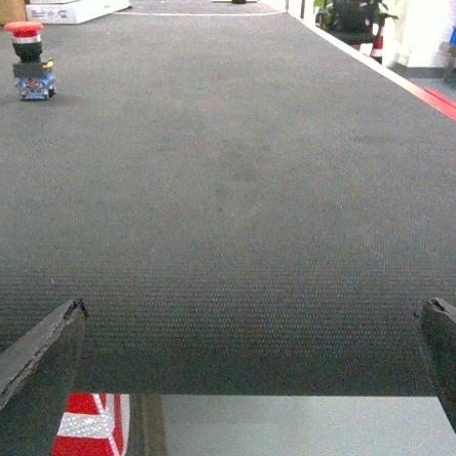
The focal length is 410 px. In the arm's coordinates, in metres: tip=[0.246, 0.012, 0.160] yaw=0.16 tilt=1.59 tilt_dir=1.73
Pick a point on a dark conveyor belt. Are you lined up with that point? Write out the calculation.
Dark conveyor belt: at (253, 206)
Spot straight below the gripper: (240, 452)
Gap right in the picture ≈ 0.015 m
Gap up in the picture ≈ 0.157 m
Picture right, in the arm's axes = (cos(yaw), sin(yaw)) = (cos(0.16), sin(0.16)) = (0.987, 0.159)
Picture up, in the arm's axes = (-sin(yaw), cos(yaw)) = (-0.159, 0.987)
Move = gap right * picture right + gap up * picture up = 0.015 * (0.987, 0.159) + 0.157 * (-0.159, 0.987) = (-0.010, 0.157) m
Target = tip + move = (0.246, 0.012) + (-0.010, 0.157) = (0.236, 0.169) m
Distance to move = sqrt((-0.010)^2 + 0.157^2) = 0.157 m
Lined up (within 0.02 m)? 0.157 >= 0.02, so no
